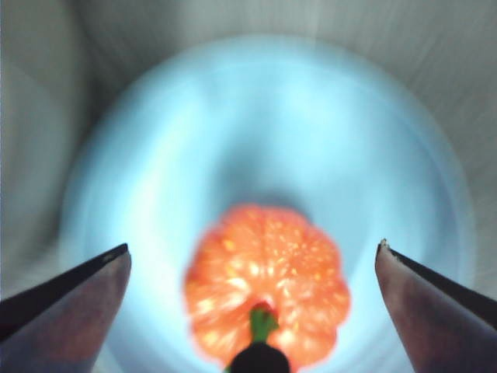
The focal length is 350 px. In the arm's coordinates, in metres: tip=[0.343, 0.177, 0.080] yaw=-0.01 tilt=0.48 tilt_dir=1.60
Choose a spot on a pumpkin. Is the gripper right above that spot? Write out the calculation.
Pumpkin: at (268, 287)
Going straight down, the gripper lands at: (254, 250)
Error right in the picture ≈ 0.006 m
Error up in the picture ≈ -0.015 m
Picture right, in the arm's axes = (cos(yaw), sin(yaw)) = (cos(-0.01), sin(-0.01)) = (1.000, -0.010)
Picture up, in the arm's axes = (-sin(yaw), cos(yaw)) = (0.010, 1.000)
Move = error right * picture right + error up * picture up = 0.006 * (1.000, -0.010) + (-0.015) * (0.010, 1.000) = (0.006, -0.015) m
New position = tip + move = (0.343, 0.177) + (0.006, -0.015) = (0.349, 0.162) m
Length of the move = sqrt(0.006^2 + (-0.015)^2) = 0.016 m
Lined up (within 0.02 m)? 0.016 < 0.02, so yes
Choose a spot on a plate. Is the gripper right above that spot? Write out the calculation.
Plate: at (265, 116)
Going straight down, the gripper lands at: (254, 250)
Error right in the picture ≈ 0.004 m
Error up in the picture ≈ 0.073 m
Picture right, in the arm's axes = (cos(yaw), sin(yaw)) = (cos(-0.01), sin(-0.01)) = (1.000, -0.010)
Picture up, in the arm's axes = (-sin(yaw), cos(yaw)) = (0.010, 1.000)
Move = error right * picture right + error up * picture up = 0.004 * (1.000, -0.010) + 0.073 * (0.010, 1.000) = (0.005, 0.073) m
New position = tip + move = (0.343, 0.177) + (0.005, 0.073) = (0.348, 0.250) m
Length of the move = sqrt(0.005^2 + 0.073^2) = 0.073 m
Lined up (within 0.02 m)? 0.073 >= 0.02, so no
